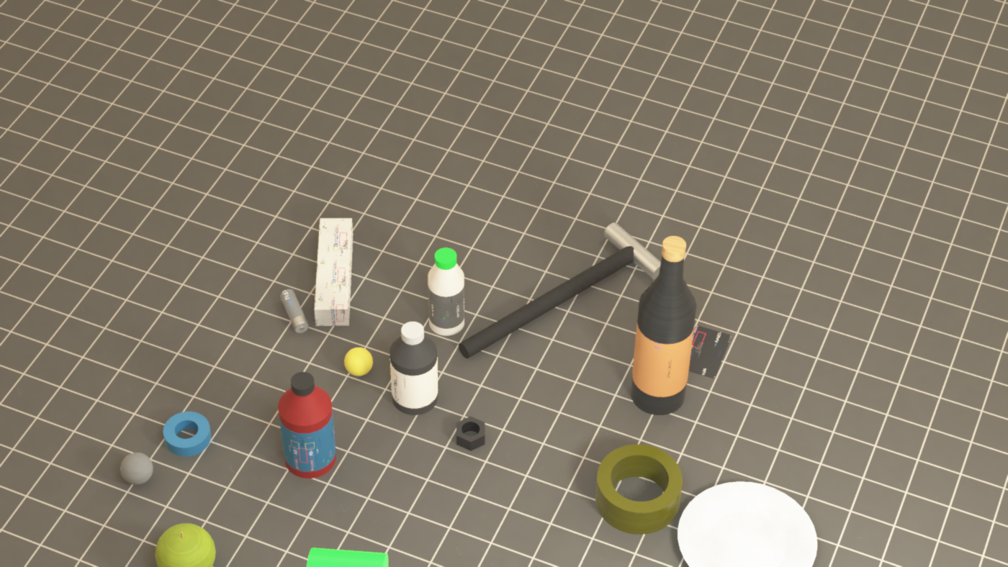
[request] please estimate depth for the card at pixel 708,351
Use m. Tell me briefly.
[reply] That's 2.74 m.
[request] Along the viewing direction, how far away is the point at 654,346 (m)? Tell me briefly.
[reply] Around 2.56 m.
[request] Tell me the distance from the viewpoint to the bottle at pixel 446,293. Use m. Tell me briefly.
[reply] Its depth is about 2.69 m.
[request] How far would I have to move to get from the card at pixel 708,351 to the bottle at pixel 446,293 in a straight line (m)? Tell me briefly.
[reply] approx 0.38 m
[request] From the camera, how far is the battery at pixel 294,311 (m)? Tell me briefly.
[reply] 2.75 m or so.
[request] At what distance from the camera does the point at 651,447 appear (m)? Tell me briefly.
[reply] Close to 2.56 m.
